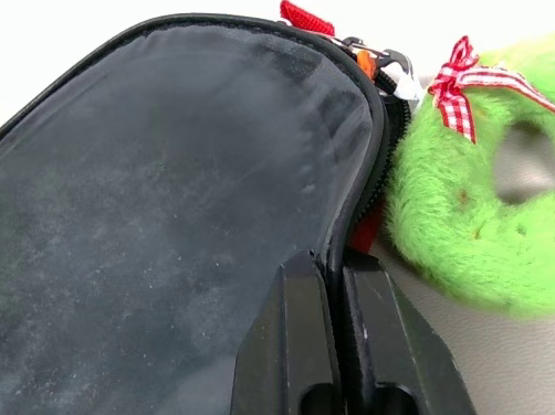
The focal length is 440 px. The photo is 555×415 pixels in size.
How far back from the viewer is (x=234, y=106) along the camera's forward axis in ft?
0.464

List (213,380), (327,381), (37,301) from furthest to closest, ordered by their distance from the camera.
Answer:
(37,301) > (213,380) > (327,381)

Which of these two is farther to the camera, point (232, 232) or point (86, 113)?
point (86, 113)

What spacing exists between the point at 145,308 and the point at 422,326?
0.074m

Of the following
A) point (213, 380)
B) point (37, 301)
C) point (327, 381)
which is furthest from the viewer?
point (37, 301)

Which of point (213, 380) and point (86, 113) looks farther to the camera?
point (86, 113)

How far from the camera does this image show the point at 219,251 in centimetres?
11.4

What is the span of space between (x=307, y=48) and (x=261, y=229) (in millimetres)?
62

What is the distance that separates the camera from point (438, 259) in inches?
4.21

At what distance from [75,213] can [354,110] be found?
9.7cm

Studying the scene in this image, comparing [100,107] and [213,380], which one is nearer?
[213,380]

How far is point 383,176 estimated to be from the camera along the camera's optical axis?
0.105 m

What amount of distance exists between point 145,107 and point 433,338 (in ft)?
0.439

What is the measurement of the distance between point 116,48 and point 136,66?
0.024 metres

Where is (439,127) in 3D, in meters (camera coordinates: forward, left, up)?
(0.117, -0.044, 0.022)

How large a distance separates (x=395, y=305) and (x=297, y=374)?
0.068 ft

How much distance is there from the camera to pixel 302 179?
0.378ft

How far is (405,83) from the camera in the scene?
11.9 cm

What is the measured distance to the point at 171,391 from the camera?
9.9 centimetres

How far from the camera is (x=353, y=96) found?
0.385 ft

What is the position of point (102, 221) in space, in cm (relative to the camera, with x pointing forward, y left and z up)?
(13.9, 5.6, -0.4)

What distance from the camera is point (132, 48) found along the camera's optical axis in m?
0.191

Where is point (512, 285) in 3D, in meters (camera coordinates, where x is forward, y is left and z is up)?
(0.099, -0.055, -0.018)
